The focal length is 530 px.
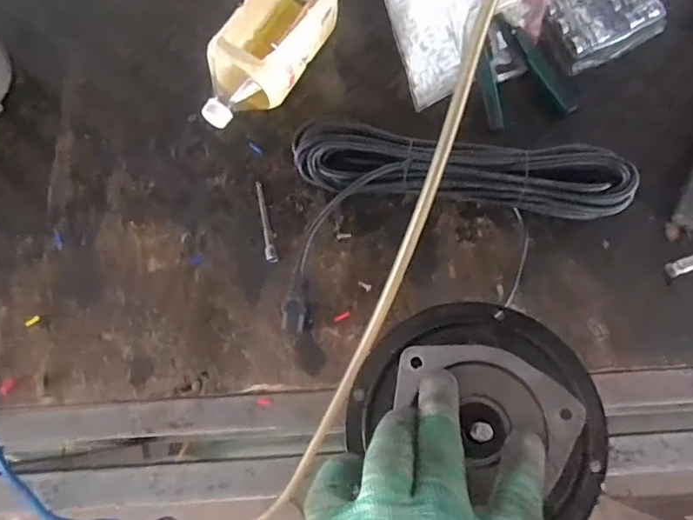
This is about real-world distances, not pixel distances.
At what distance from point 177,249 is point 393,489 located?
45.0cm

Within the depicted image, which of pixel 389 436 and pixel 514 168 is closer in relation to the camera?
pixel 389 436

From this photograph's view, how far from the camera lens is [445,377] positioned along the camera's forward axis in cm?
28.2

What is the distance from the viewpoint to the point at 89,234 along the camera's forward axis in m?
0.614

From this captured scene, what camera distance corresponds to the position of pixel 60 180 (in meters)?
0.630

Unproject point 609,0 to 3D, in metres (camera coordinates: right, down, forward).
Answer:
(0.330, -0.327, 0.664)

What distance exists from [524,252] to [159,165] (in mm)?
439

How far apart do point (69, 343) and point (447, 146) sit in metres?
0.469

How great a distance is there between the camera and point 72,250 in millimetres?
608

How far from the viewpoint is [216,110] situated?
597 mm

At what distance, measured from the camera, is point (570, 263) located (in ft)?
1.979

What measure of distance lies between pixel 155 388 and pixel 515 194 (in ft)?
1.445

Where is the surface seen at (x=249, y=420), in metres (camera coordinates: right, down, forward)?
(-0.101, 0.169, 0.560)

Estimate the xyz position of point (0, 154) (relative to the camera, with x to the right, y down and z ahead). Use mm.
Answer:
(-411, -126, 636)

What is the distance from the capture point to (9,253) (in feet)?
1.997

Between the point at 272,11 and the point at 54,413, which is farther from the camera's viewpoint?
the point at 272,11

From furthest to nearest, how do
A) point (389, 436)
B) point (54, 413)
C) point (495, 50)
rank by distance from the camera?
point (495, 50), point (54, 413), point (389, 436)

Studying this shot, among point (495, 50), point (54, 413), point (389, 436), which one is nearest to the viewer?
point (389, 436)

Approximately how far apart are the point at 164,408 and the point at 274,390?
11.5cm

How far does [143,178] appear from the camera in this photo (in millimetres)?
634

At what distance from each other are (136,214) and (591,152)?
0.520 metres

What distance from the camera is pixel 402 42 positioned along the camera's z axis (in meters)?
0.644

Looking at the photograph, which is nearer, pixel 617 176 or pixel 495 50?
pixel 617 176
